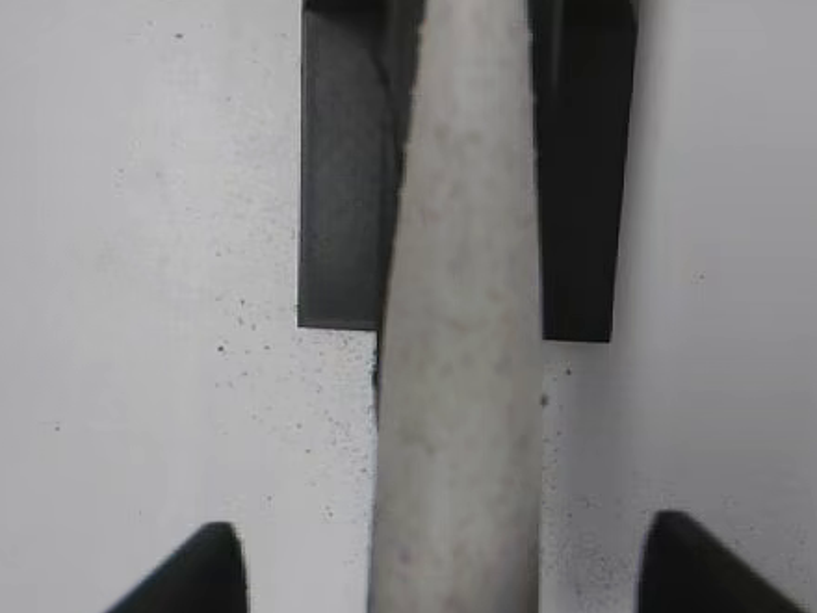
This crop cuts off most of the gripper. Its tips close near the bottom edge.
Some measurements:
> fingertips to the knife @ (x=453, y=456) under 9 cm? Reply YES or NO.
YES.
